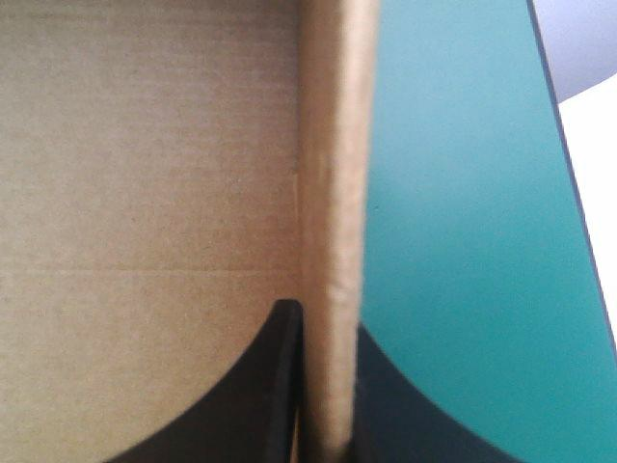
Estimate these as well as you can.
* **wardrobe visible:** False
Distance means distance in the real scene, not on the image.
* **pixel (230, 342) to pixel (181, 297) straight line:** 0.02 m
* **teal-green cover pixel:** (454, 242)
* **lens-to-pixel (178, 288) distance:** 0.16 m
